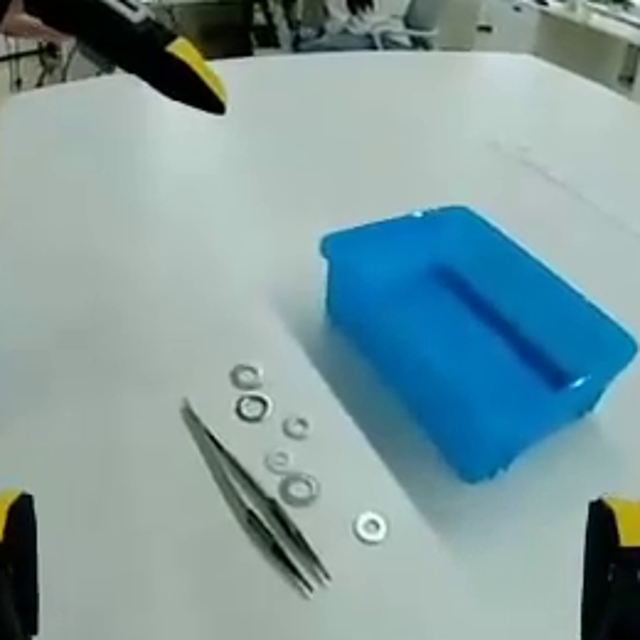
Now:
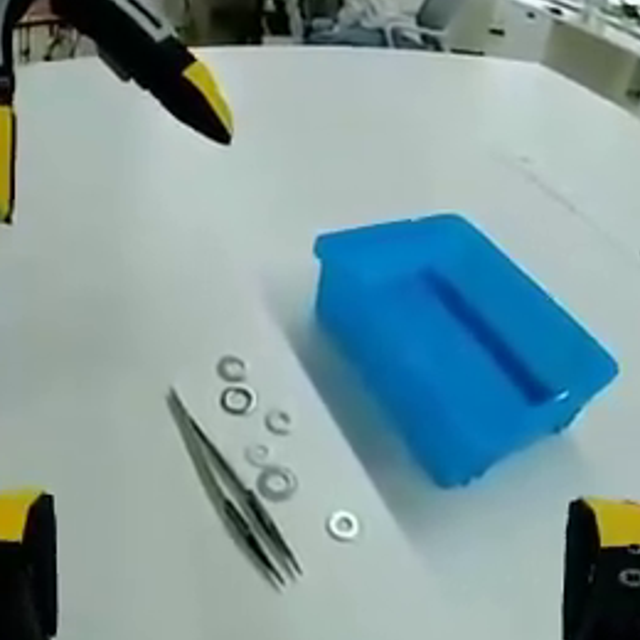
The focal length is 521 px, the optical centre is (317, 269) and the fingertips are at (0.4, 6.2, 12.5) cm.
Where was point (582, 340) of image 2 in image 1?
[600, 323]
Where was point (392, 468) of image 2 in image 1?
[416, 466]
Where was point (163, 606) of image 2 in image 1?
[189, 623]
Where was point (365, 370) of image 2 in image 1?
[381, 368]
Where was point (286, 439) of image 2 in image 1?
[305, 444]
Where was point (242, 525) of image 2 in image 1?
[266, 534]
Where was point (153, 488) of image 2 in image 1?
[172, 503]
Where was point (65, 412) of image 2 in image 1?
[78, 432]
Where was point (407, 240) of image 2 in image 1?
[414, 234]
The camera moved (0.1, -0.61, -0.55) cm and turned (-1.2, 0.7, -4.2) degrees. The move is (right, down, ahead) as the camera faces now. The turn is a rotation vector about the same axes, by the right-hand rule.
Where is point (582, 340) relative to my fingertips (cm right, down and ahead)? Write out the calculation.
Match in image 1: (600, 323)
Lens distortion: too large to triangulate
Depth ≈ 28.3 cm
Right of the camera ≈ 15.9 cm
Down from the camera ≈ 4.3 cm
From the fingertips = (right, down, depth) - fingertips = (15.9, 4.3, 28.3) - (0.4, 6.2, 12.5) = (15.5, -1.9, 15.8) cm
Would closing now pinch that exact spot? no
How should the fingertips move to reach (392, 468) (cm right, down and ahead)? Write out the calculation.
Match in image 1: (416, 466)
Lens distortion: too large to triangulate
Depth ≈ 25.8 cm
Right of the camera ≈ 4.0 cm
Down from the camera ≈ 10.5 cm
From the fingertips = (right, down, depth) - fingertips = (4.0, 10.5, 25.8) - (0.4, 6.2, 12.5) = (3.6, 4.3, 13.3) cm
Would closing now pinch that exact spot? no
